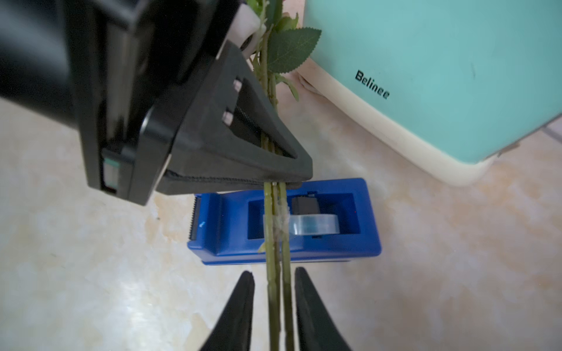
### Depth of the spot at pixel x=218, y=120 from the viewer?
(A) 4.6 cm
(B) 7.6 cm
(B)

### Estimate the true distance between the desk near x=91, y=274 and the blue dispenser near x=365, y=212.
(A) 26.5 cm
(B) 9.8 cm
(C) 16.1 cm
(A)

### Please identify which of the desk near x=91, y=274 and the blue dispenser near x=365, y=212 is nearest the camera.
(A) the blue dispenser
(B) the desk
(A)

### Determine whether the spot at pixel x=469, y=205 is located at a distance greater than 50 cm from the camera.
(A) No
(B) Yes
(A)

